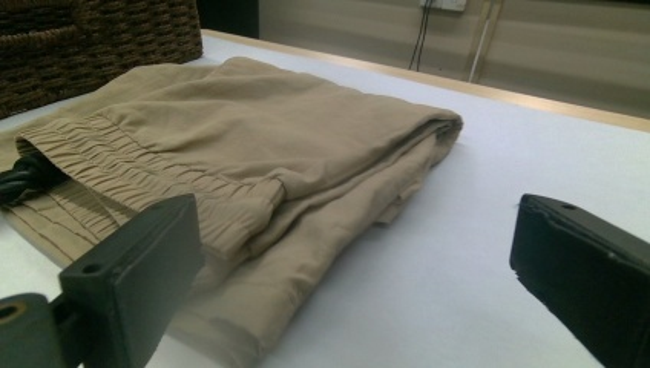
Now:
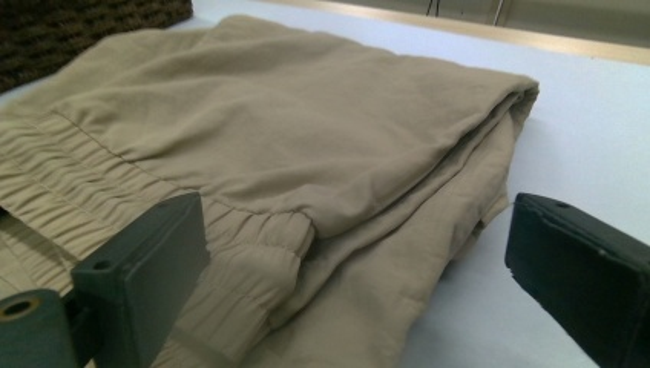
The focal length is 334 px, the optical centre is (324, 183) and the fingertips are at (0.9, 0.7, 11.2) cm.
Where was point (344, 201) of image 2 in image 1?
[305, 175]
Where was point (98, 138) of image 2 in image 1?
[131, 135]
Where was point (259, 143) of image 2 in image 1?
[251, 146]
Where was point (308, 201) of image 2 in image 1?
[281, 172]
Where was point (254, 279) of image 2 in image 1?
[242, 212]
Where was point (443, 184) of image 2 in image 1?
[376, 172]
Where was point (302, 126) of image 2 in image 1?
[285, 136]
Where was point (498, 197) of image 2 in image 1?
[413, 181]
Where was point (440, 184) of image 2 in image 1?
[374, 172]
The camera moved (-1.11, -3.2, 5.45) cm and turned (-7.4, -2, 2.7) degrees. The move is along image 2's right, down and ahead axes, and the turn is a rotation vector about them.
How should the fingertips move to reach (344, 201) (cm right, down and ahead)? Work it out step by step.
In image 1: (305, 175)
Lens distortion: small
Without the rotation = (305, 175) rotated by (7.4, 2, -2.7) degrees = (315, 132)
Disparity in y = 132 - 201 = -69 px
Pixels from centre = 132 - 183 = -51 px
Depth = (focal length × move down - pixels from centre × move ahead) / disparity = (334 × (-3.2) - (-51) × 5.45) / (-69) = (-1068.8 - (-277.95)) / (-69) = -790.85 / (-69) = 11.5 cm
Right of the camera = (x - centre x) × depth / focal length = (344 - 324) × 11.5 / 334 = 0.7 cm
Down from the camera = (y - centre y) × depth / focal length = (201 - 183) × 11.5 / 334 = 0.6 cm
From the fingertips = (right, down, depth) - fingertips = (0.7, 0.6, 11.5) - (0.9, 0.7, 11.2) = (-0.2, -0.1, 0.3) cm
Between the fingers? yes
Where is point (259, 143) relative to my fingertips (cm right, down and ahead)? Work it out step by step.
In image 1: (251, 146)
Lens distortion: small
Without the rotation = (251, 146) rotated by (7.4, 2, -2.7) degrees = (259, 105)
Disparity in y = 105 - 143 = -38 px
Pixels from centre = 105 - 183 = -78 px
Depth = (focal length × move down - pixels from centre × move ahead) / disparity = (334 × (-3.2) - (-78) × 5.45) / (-38) = (-1068.8 - (-425.1)) / (-38) = -643.7 / (-38) = 16.9 cm
Right of the camera = (x - centre x) × depth / focal length = (259 - 324) × 16.9 / 334 = -3.3 cm
Down from the camera = (y - centre y) × depth / focal length = (143 - 183) × 16.9 / 334 = -2.0 cm
From the fingertips = (right, down, depth) - fingertips = (-3.3, -2.0, 16.9) - (0.9, 0.7, 11.2) = (-4.2, -2.7, 5.7) cm
Between the fingers? no
